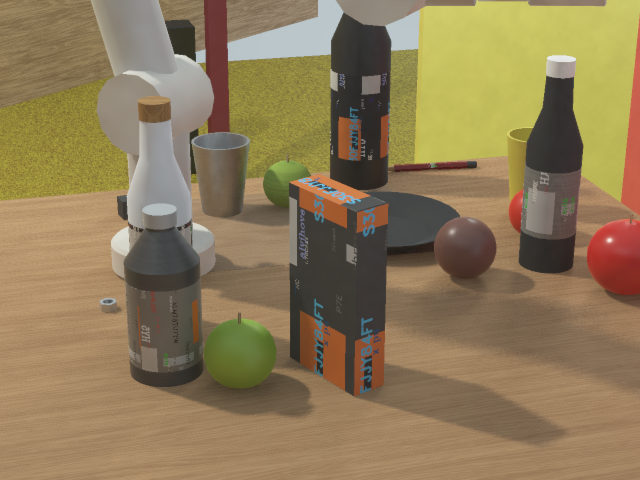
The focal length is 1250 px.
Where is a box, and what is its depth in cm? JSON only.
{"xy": [338, 282], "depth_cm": 108.0}
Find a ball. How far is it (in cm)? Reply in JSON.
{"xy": [465, 247], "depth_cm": 130.2}
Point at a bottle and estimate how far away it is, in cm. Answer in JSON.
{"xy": [552, 176], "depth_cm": 131.4}
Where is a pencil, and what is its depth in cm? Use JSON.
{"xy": [432, 166], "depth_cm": 167.1}
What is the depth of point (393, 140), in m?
4.796
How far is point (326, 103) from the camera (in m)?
5.274
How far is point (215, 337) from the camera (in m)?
1.095
